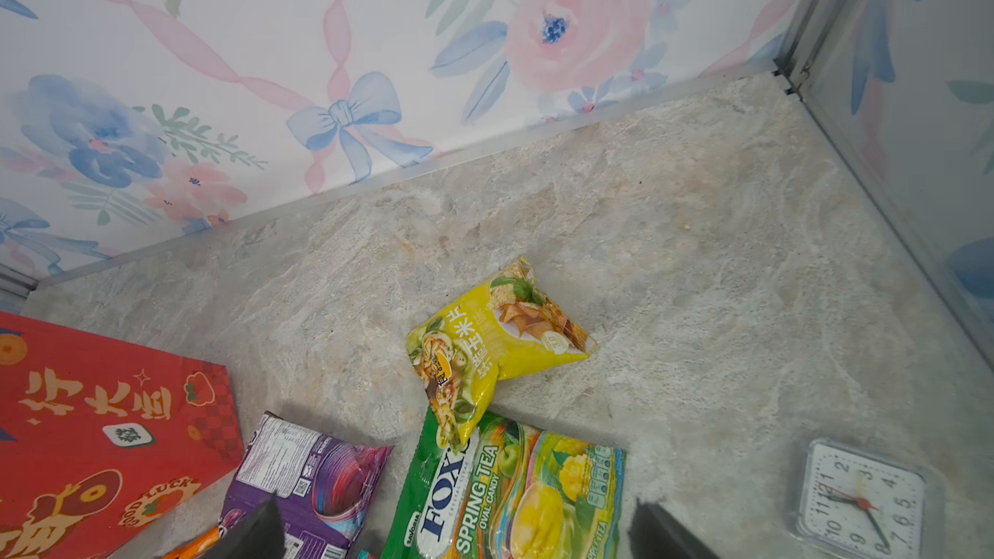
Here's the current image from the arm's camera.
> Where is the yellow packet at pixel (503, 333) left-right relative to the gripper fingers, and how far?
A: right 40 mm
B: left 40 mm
A
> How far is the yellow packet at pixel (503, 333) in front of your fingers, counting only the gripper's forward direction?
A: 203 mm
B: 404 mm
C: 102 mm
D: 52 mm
A
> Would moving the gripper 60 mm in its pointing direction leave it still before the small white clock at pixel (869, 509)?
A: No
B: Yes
B
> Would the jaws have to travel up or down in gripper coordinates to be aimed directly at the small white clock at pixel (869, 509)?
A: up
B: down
B
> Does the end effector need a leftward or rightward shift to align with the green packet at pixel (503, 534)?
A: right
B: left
A
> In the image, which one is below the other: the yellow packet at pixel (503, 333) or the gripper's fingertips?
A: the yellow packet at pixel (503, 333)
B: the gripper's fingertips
B
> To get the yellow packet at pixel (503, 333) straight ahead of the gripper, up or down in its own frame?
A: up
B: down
B
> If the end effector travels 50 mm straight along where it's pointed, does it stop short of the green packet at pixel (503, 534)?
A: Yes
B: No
A
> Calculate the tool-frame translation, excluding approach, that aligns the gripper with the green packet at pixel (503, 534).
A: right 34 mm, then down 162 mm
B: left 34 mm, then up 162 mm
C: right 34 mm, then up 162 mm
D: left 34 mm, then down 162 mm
A
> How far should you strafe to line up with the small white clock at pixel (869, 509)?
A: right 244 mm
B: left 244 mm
A
